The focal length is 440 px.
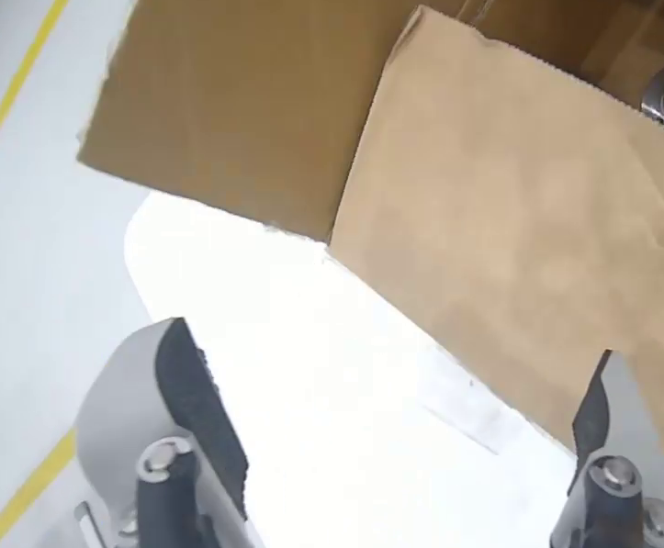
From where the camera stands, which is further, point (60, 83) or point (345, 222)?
point (60, 83)

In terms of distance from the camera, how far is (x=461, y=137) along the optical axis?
0.660 ft

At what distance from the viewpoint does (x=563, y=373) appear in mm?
167

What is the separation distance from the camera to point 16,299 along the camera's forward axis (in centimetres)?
201.2

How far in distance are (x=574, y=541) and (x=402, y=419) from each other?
326mm

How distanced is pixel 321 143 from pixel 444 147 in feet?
0.206

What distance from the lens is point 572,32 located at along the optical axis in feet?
0.896

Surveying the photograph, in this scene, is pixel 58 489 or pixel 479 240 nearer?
pixel 479 240

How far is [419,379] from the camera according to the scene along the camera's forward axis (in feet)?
1.233

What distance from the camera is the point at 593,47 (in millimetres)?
297

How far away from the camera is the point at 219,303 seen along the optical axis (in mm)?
511

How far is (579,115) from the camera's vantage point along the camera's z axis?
0.172 metres

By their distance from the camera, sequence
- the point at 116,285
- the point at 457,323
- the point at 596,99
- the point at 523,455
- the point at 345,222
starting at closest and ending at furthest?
the point at 596,99 → the point at 457,323 → the point at 345,222 → the point at 523,455 → the point at 116,285

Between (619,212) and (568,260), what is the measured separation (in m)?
0.025

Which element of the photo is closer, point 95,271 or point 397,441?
point 397,441

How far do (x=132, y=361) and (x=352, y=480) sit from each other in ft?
1.173

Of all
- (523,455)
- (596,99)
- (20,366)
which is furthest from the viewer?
(20,366)

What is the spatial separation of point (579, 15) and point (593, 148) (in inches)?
6.07

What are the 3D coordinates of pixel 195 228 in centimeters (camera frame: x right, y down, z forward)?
(-15.4, -5.0, 54.0)

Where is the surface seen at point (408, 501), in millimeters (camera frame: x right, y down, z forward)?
(67, 206, 370)

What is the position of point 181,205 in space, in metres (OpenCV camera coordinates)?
(-0.173, -0.078, 0.555)

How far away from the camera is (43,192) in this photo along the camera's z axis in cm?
191.8

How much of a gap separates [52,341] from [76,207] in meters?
0.532
